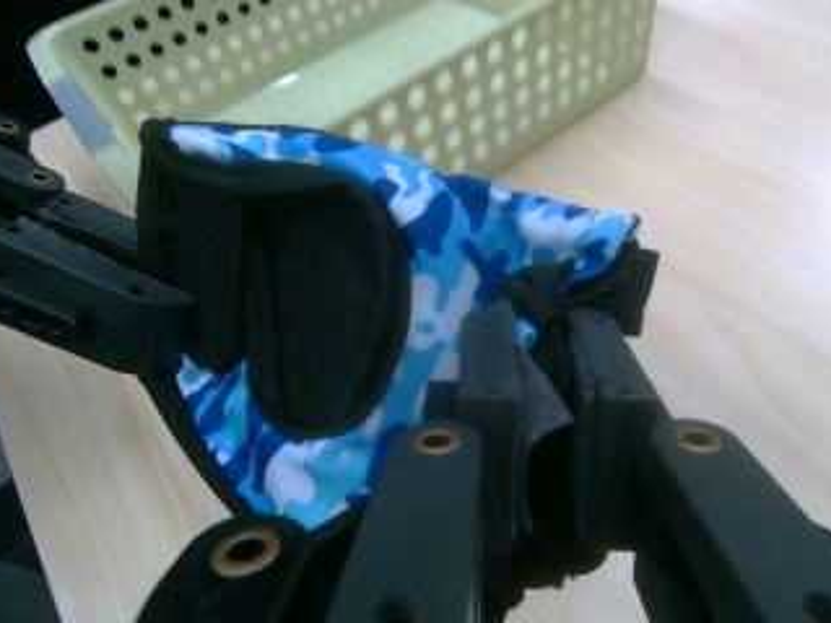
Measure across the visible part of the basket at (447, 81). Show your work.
Actual span ≈ 27.7 cm
Edges: (55, 98), (601, 98)
Span in the image = 601 − 55 = 546 px
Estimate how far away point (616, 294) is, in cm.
9.8
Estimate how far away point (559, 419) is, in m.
0.078
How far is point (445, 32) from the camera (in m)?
0.404
